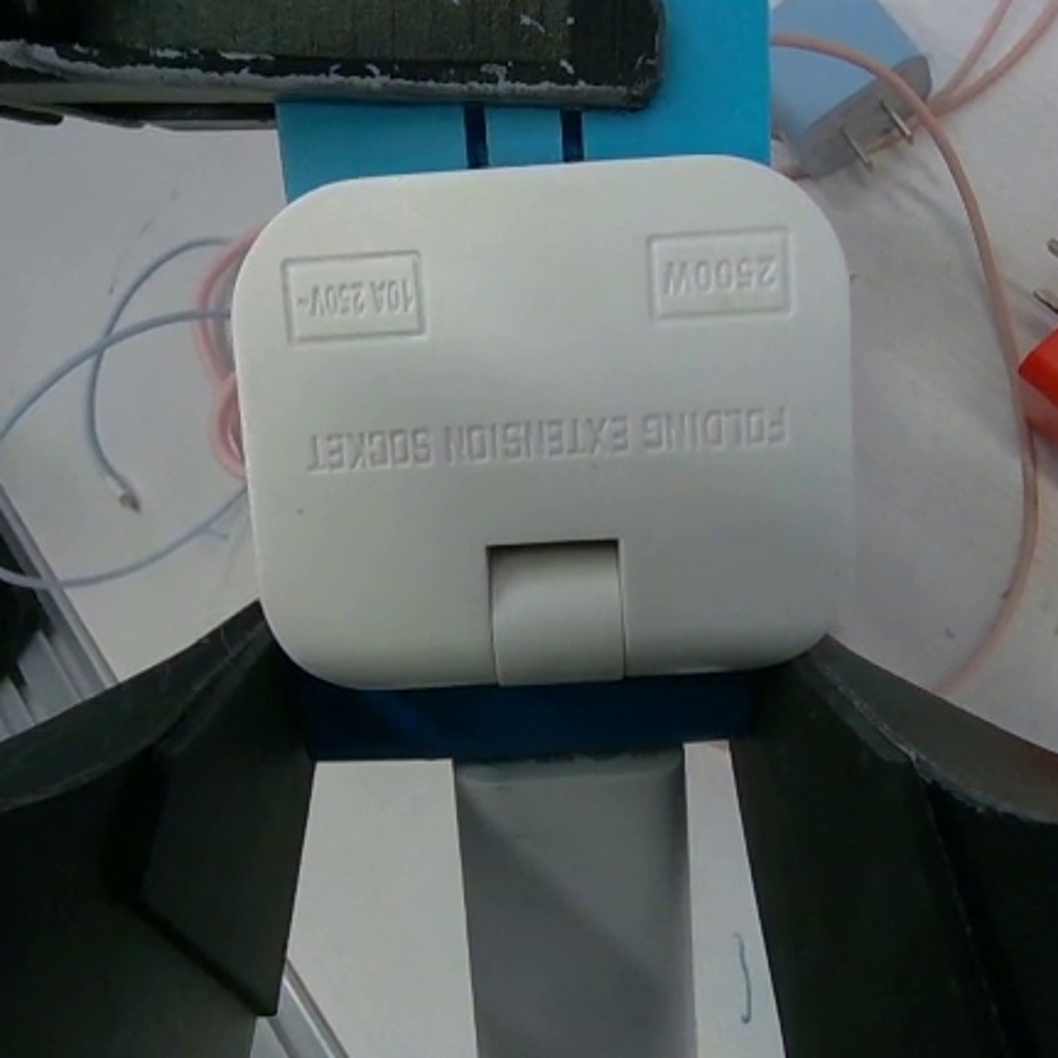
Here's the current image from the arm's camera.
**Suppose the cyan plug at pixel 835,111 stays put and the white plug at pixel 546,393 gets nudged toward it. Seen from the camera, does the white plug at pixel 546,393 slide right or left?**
right

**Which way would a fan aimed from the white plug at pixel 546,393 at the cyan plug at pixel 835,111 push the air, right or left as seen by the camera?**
right

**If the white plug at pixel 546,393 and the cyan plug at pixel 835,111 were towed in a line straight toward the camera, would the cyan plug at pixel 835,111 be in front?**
no

